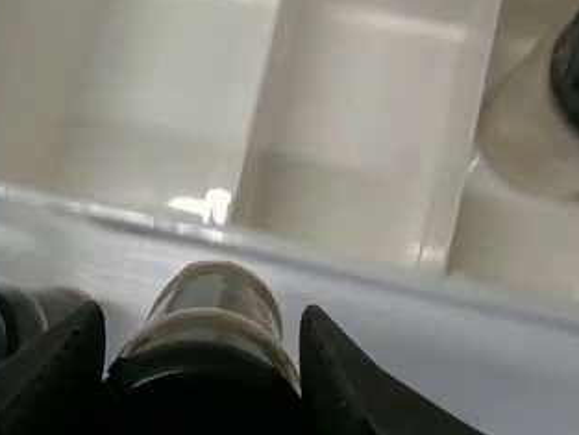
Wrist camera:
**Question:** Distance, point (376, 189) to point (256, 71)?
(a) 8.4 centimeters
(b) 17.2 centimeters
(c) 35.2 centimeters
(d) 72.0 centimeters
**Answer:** a

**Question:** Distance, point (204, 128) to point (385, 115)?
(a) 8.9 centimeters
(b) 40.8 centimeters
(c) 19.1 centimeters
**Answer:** a

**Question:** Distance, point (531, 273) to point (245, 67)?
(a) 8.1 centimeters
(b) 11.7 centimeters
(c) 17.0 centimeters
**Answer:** c

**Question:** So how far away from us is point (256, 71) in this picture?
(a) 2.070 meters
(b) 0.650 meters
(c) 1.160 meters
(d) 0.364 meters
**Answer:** d

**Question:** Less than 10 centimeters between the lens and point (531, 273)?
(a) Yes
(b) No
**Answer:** b

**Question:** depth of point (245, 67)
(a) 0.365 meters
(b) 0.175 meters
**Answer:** a

